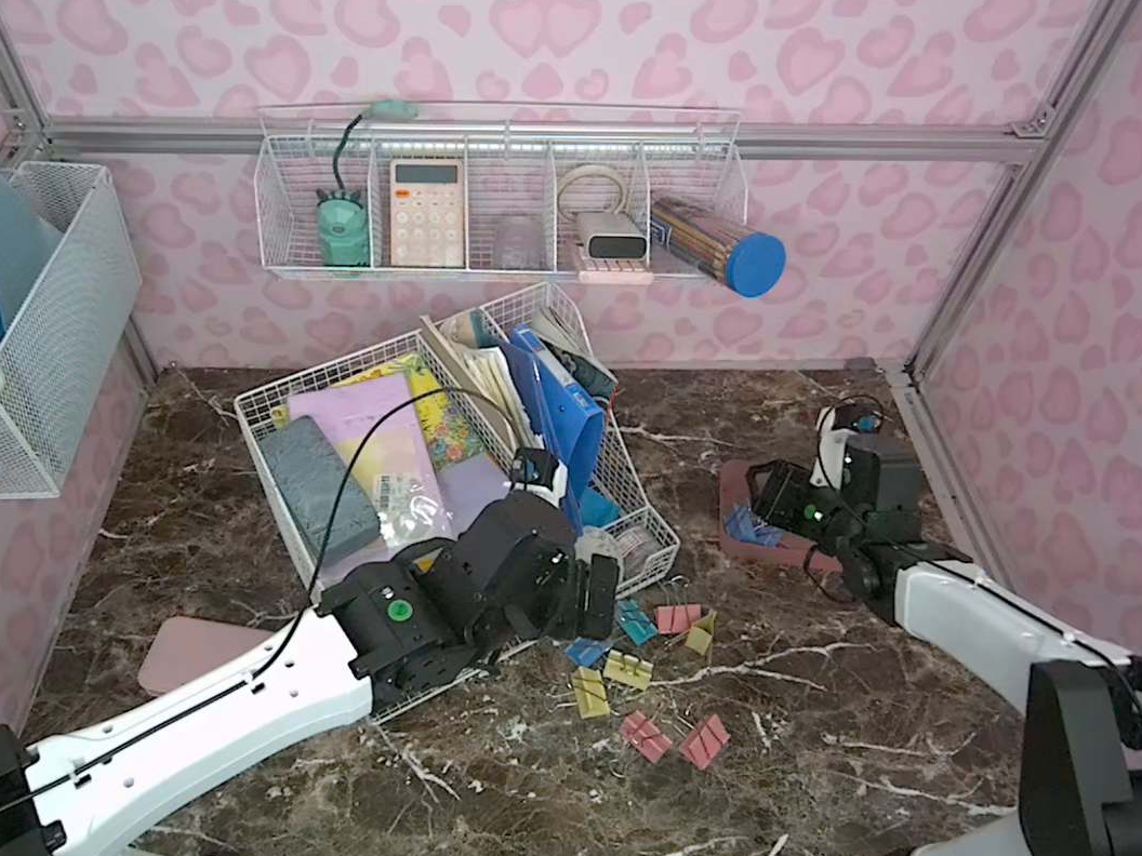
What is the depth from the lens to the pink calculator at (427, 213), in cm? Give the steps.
Edges: (427, 157), (427, 269)
Physical size ≈ 13.2 cm
Size in the image = 269 - 157 = 112 px
Focal length ≈ 810 px
Depth = focal length * physical size / size in the image = 810 * 13.2 / 112 = 95.5 cm
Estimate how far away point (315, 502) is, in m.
0.77
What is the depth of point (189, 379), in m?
1.23
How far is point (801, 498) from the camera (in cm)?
82.9
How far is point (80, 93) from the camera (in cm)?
93.6
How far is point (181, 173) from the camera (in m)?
1.02
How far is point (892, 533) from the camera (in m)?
0.72
